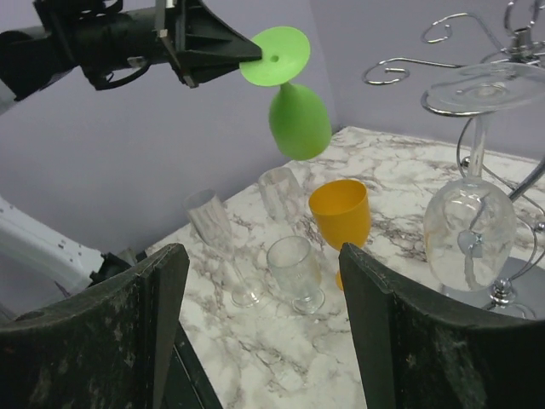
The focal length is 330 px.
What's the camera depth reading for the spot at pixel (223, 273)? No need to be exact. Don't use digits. Sixty-seven centimetres
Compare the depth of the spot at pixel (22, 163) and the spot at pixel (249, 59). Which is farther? The spot at pixel (22, 163)
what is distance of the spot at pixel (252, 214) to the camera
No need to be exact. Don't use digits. Eighty-one centimetres
